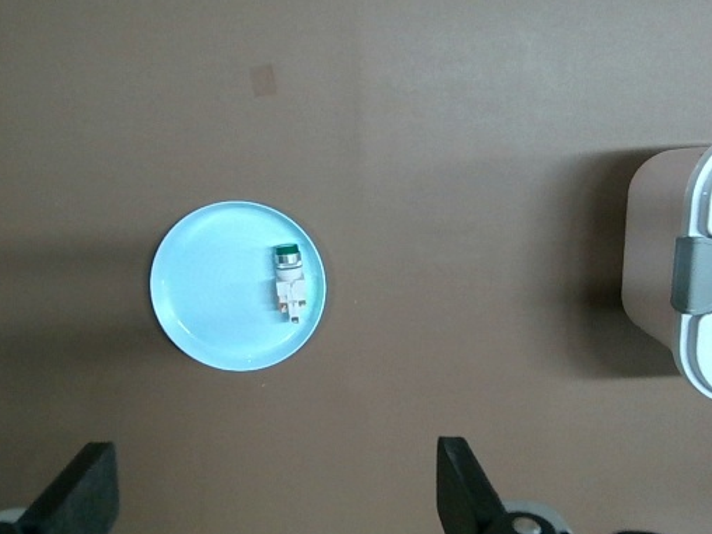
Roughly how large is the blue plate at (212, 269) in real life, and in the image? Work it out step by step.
Real size ≈ 18.5 cm
Opposite edges: (150, 286), (325, 286)
Size in the image = 325 − 150 = 175 px
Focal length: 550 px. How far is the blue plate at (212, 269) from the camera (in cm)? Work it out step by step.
Distance from the camera = focal length × real size ÷ size in the image = 550 × 18.5 ÷ 175 = 58.1 cm
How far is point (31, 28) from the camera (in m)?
0.54
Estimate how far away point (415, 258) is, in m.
0.58
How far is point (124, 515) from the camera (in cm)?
63.5
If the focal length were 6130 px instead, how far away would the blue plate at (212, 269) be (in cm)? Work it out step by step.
Distance from the camera = focal length × real size ÷ size in the image = 6130 × 18.5 ÷ 175 = 648.0 cm
